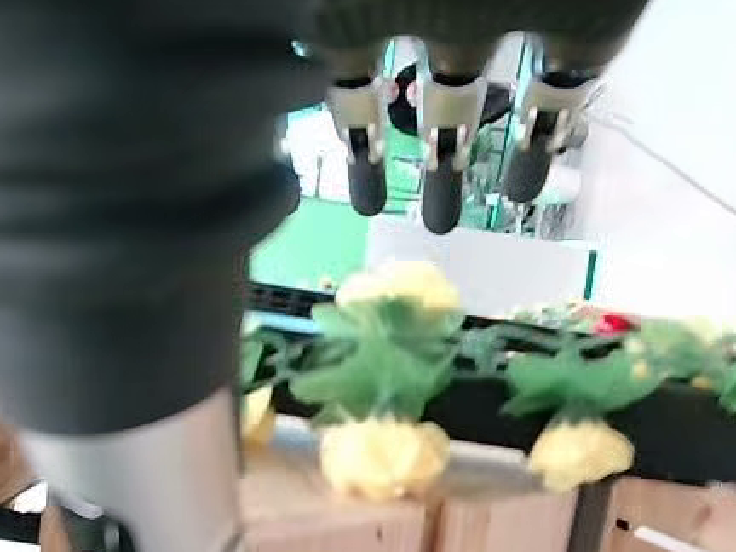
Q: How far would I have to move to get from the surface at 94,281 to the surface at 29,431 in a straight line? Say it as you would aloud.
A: One inch.
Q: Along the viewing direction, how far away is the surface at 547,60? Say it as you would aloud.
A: Five inches.
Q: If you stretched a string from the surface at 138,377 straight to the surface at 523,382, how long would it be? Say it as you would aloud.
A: Five inches.
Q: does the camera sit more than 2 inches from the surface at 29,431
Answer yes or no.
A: Yes.
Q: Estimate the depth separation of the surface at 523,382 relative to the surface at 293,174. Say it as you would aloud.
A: Four inches.
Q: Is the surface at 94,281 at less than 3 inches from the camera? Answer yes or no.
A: Yes.
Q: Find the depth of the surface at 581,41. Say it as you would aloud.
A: Four inches.
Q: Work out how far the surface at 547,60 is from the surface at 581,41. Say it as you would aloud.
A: One inch.
